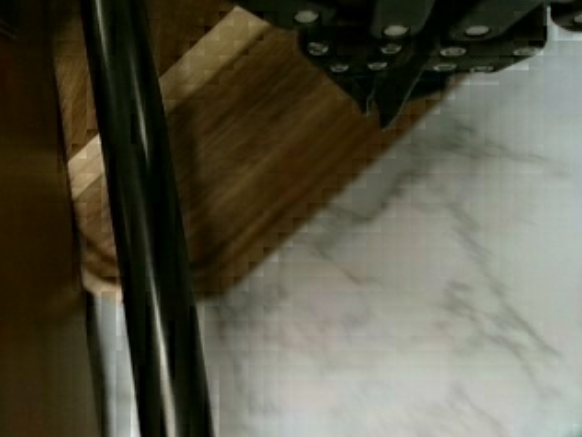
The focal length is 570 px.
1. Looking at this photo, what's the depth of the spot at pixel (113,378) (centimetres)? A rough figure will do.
25 centimetres
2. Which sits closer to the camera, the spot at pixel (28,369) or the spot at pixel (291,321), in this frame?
the spot at pixel (28,369)
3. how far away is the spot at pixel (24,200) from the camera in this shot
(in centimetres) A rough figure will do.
21 centimetres
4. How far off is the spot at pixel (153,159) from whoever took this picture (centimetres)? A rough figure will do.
18 centimetres
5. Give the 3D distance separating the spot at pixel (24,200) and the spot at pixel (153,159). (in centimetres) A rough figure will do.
6 centimetres
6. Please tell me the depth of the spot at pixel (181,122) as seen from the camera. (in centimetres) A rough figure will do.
25 centimetres
